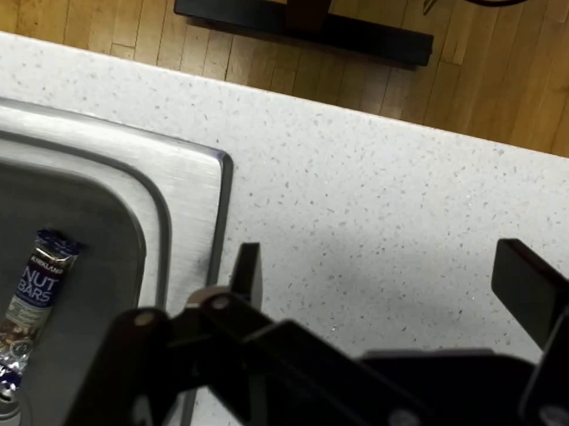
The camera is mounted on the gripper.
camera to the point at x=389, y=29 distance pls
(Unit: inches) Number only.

40.5

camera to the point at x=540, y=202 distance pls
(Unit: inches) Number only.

11.0

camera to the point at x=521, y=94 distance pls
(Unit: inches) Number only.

43.2

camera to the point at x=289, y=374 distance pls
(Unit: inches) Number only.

3.3

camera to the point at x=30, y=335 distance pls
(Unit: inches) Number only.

16.6

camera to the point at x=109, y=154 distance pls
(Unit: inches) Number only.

10.8

